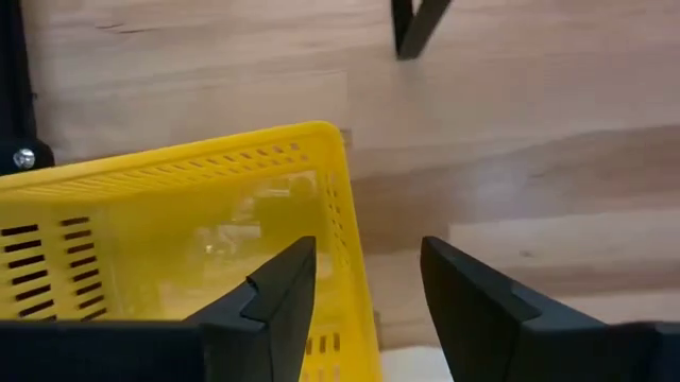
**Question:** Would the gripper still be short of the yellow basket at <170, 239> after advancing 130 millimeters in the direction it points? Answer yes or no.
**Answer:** No.

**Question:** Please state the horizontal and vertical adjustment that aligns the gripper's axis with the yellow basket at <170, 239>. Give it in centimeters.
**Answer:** 10.7 centimeters to the left, then 3.4 centimeters down.

